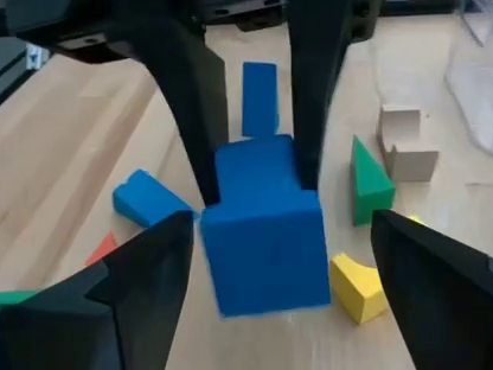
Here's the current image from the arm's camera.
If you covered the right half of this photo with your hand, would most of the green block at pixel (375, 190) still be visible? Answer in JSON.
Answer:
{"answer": "no"}
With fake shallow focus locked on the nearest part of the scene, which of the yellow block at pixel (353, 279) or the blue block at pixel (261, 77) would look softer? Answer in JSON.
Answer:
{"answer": "the blue block"}
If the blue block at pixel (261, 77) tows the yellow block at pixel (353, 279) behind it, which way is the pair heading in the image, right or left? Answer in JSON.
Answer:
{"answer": "left"}
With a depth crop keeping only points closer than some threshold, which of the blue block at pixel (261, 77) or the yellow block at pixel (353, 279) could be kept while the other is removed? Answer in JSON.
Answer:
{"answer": "the yellow block"}
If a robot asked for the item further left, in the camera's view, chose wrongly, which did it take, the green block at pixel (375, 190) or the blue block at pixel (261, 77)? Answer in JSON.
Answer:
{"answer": "the green block"}
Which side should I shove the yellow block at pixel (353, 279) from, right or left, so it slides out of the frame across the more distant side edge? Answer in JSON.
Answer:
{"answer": "right"}
